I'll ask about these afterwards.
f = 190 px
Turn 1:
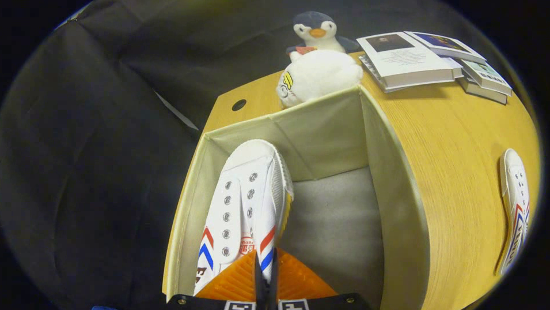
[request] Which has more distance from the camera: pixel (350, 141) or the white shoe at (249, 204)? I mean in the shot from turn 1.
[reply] pixel (350, 141)
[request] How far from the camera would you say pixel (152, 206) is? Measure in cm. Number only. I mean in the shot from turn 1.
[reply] 67.4
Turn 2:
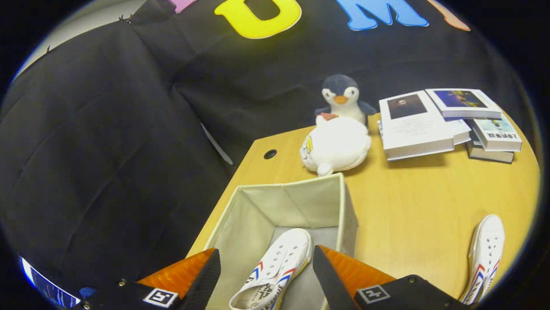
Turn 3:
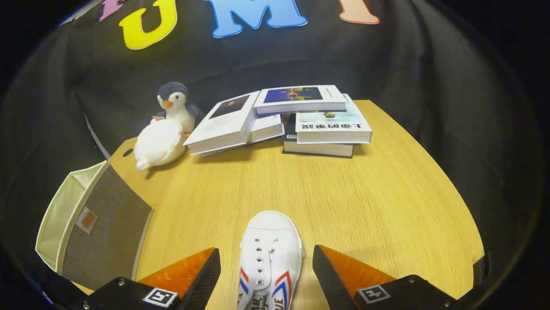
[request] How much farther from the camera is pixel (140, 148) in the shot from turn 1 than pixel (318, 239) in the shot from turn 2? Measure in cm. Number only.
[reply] 32.5
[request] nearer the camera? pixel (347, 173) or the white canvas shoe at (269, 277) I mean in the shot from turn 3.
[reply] white canvas shoe at (269, 277)
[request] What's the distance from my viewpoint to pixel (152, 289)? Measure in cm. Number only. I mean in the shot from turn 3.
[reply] 5.4
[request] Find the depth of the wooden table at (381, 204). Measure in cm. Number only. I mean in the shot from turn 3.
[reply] 29.5
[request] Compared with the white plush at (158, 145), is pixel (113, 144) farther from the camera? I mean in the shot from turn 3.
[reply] Yes.
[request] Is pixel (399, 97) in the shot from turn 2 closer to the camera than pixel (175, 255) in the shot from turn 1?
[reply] No.
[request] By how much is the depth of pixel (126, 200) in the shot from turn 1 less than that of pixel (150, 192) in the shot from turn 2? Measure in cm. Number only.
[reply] 14.4
